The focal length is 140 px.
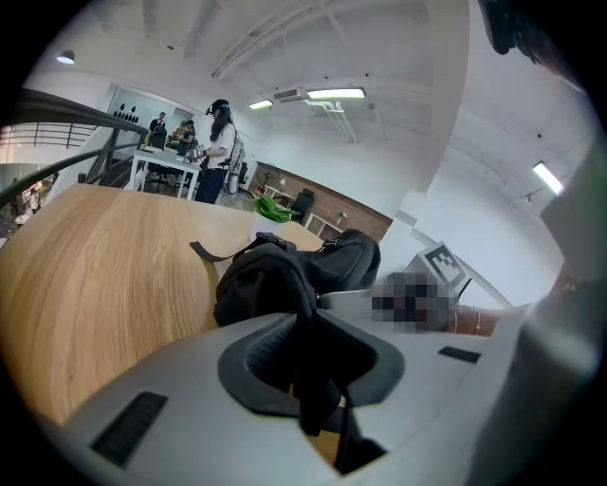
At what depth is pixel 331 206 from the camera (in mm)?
3437

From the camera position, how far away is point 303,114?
128.23 inches

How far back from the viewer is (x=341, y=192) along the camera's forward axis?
323.6 centimetres

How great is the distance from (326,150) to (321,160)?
32.1 centimetres

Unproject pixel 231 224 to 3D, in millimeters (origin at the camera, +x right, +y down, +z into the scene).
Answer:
(-261, -60, 487)

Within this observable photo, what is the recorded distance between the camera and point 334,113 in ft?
7.399

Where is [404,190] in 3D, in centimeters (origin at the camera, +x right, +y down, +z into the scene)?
(202.9, -102.5, 245.4)

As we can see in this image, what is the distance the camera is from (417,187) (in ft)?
7.534

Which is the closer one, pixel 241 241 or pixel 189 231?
pixel 189 231

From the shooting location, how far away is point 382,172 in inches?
106.00

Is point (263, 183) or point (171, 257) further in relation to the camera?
point (263, 183)

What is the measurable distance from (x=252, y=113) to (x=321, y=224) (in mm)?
4850

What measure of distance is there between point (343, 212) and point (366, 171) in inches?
42.32

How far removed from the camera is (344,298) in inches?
5.52

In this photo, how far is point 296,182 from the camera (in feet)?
13.174

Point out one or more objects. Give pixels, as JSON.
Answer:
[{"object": "black strap", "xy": [308, 380]}]

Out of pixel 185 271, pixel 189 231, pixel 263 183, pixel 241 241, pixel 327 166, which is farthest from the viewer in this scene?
pixel 263 183

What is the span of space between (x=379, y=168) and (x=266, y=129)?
4625 mm
